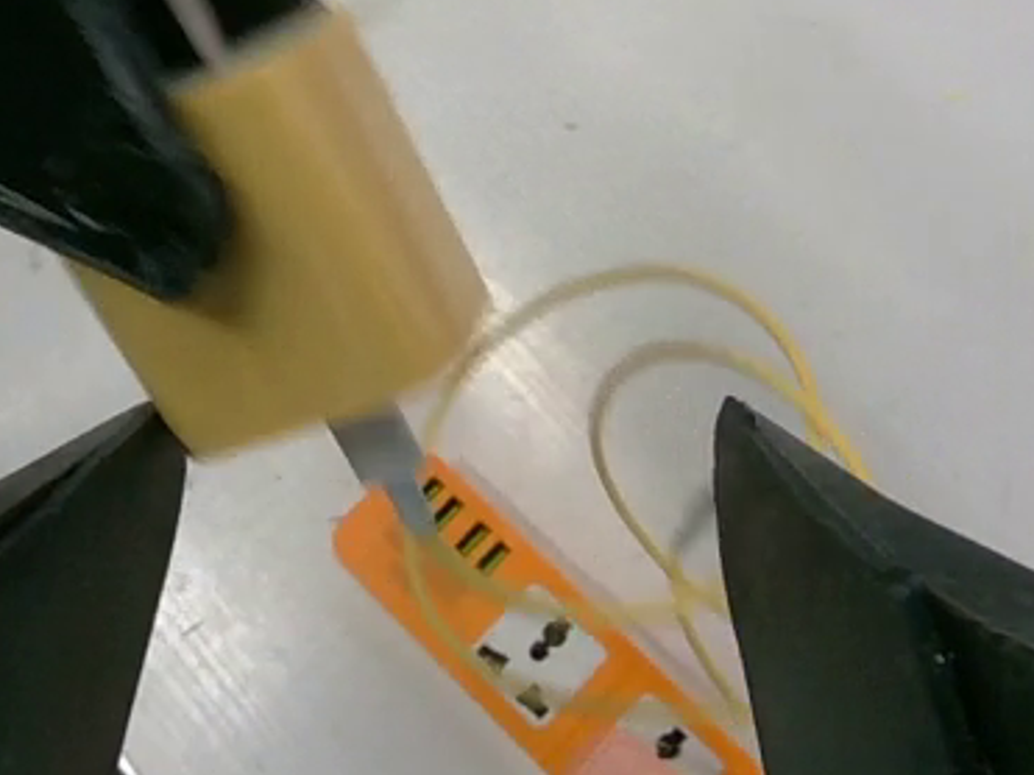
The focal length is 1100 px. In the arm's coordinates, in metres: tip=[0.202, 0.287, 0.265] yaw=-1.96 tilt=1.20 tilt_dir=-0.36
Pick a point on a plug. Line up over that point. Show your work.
Plug: at (299, 241)
Going straight down, the gripper lands at: (443, 430)
Gap right in the picture ≈ -0.013 m
Gap up in the picture ≈ 0.015 m
Picture right, in the arm's axes = (cos(yaw), sin(yaw)) = (cos(-1.96), sin(-1.96)) = (-0.379, -0.925)
Picture up, in the arm's axes = (-sin(yaw), cos(yaw)) = (0.925, -0.379)
Move = gap right · picture right + gap up · picture up = -0.013 · (-0.379, -0.925) + 0.015 · (0.925, -0.379) = (0.019, 0.006) m
New position = tip + move = (0.202, 0.287) + (0.019, 0.006) = (0.221, 0.293) m
Length of the move = √(0.019² + 0.006²) = 0.01992 m
Lined up before the move (within 0.02 m)? 0.01992 < 0.02, so yes
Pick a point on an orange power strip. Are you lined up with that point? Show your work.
Orange power strip: at (542, 659)
Going straight down, the gripper lands at: (443, 430)
Gap right in the picture ≈ 0.006 m
Gap up in the picture ≈ -0.030 m
Picture right, in the arm's axes = (cos(yaw), sin(yaw)) = (cos(-1.96), sin(-1.96)) = (-0.379, -0.925)
Picture up, in the arm's axes = (-sin(yaw), cos(yaw)) = (0.925, -0.379)
Move = gap right · picture right + gap up · picture up = 0.006 · (-0.379, -0.925) + (-0.030) · (0.925, -0.379) = (-0.030, 0.006) m
New position = tip + move = (0.202, 0.287) + (-0.030, 0.006) = (0.172, 0.293) m
Length of the move = √((-0.030)² + 0.006²) = 0.031 m
Lined up (within 0.02 m)? 0.031 ≥ 0.02, so no
